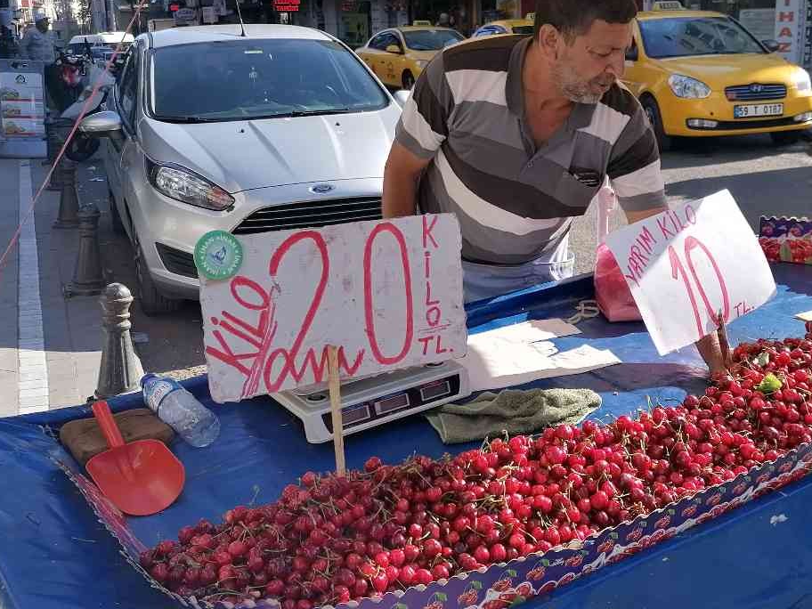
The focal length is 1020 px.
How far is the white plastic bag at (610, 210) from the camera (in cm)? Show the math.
Opposite edges: (606, 183), (600, 245)
Physical size ≈ 24.1 cm
Apparent size = √((606 - 600)² + (245 - 183)²) = 62 px
Distance = focal length × physical size / apparent size = 1020 × 24.1 / 62 = 396.5 cm
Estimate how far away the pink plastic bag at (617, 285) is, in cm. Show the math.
Opposite edges: (600, 246), (630, 322)
Physical size ≈ 25.6 cm
Apparent size = √((630 - 600)² + (322 - 246)²) = 82 px
Distance = focal length × physical size / apparent size = 1020 × 25.6 / 82 = 318.4 cm
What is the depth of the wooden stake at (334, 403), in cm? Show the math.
Opposite edges: (330, 345), (340, 475)
Physical size ≈ 27.3 cm
Apparent size = √((340 - 330)² + (475 - 345)²) = 130 px
Distance = focal length × physical size / apparent size = 1020 × 27.3 / 130 = 214.2 cm
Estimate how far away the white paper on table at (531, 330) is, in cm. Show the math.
Opposite edges: (469, 337), (576, 327)
Physical size ≈ 32.6 cm
Apparent size = √((576 - 469)² + (337 - 327)²) = 107 px
Distance = focal length × physical size / apparent size = 1020 × 32.6 / 107 = 310.8 cm
